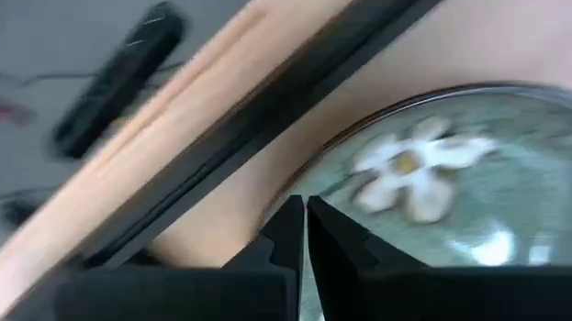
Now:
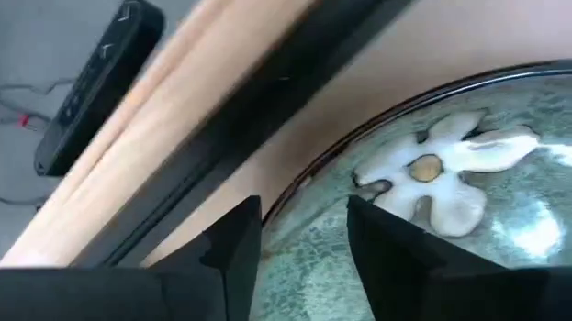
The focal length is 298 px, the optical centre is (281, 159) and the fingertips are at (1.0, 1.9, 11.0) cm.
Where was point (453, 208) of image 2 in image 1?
[426, 198]
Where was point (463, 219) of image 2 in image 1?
[434, 207]
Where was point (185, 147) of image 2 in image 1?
[206, 137]
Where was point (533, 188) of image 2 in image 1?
[491, 183]
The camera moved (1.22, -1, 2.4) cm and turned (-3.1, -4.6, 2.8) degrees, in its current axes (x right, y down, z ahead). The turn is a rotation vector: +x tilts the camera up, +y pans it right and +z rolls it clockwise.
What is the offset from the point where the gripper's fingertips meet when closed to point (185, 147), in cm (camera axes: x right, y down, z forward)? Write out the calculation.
Match in image 1: (206, 137)
Lens distortion: small
Corrected for the turn = (206, 137) rotated by (3.1, 4.6, -2.8) degrees = (229, 124)
Disparity in x = 229 - 185 = 44 px
Pixels from centre = 229 - 281 = -52 px
Depth = (focal length * move right - pixels from centre * move ahead) / disparity = (298 * 1.22 - (-52) * 2.4) / 44 = (363.56 - (-124.8)) / 44 = 488.36 / 44 = 11.1 cm
Right of the camera = (x - centre x) * depth / focal length = (185 - 281) * 11.1 / 298 = -3.6 cm
Down from the camera = (y - centre y) * depth / focal length = (147 - 159) * 11.1 / 298 = -0.4 cm
Offset = (right, down, depth) - fingertips = (-3.6, -0.4, 11.1) - (1.0, 1.9, 11.0) = (-4.6, -2.3, 0.1) cm
Would the fingertips close on that exact spot? no
